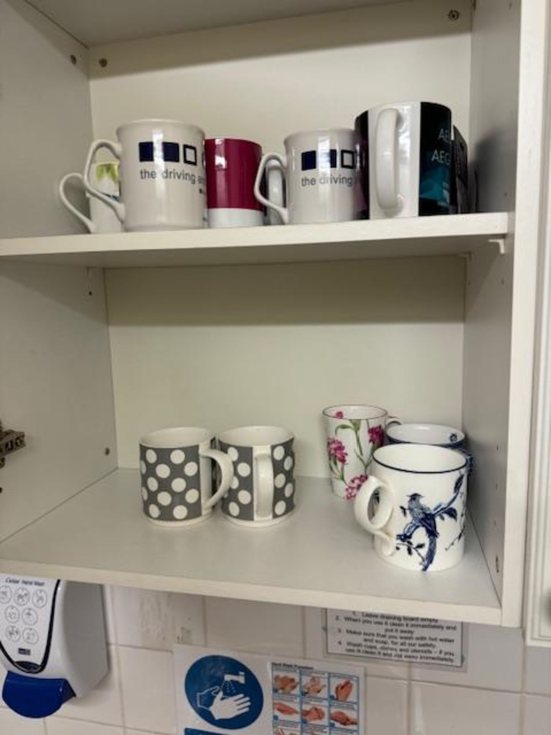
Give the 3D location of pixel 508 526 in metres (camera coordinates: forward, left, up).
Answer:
(0.45, -0.18, -0.12)

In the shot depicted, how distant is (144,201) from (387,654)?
24.7 inches

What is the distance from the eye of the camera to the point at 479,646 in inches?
28.4

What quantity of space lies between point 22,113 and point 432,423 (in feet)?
1.90

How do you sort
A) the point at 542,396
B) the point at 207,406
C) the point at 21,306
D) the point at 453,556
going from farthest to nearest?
1. the point at 207,406
2. the point at 21,306
3. the point at 453,556
4. the point at 542,396

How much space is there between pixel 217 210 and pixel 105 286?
0.27 m

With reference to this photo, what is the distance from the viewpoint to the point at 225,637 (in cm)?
81

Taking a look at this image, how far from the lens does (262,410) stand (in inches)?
29.9

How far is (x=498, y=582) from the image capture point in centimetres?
48

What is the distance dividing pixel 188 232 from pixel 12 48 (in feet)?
1.02

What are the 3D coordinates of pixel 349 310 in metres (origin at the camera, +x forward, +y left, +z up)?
(0.71, -0.09, 0.07)

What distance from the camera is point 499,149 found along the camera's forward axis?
0.49m

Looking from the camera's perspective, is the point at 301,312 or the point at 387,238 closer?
the point at 387,238

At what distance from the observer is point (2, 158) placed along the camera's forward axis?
0.59 m

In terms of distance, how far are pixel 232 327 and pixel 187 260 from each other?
0.36 ft

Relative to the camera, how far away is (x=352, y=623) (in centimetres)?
76

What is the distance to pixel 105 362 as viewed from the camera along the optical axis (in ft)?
2.59

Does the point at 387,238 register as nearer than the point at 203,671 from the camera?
Yes

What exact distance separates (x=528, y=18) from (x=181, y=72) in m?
0.45

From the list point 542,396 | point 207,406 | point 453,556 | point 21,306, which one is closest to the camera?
point 542,396

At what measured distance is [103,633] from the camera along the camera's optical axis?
2.77 feet

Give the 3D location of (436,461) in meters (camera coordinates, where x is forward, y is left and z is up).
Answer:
(0.59, -0.16, -0.10)

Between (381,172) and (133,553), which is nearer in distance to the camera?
(381,172)
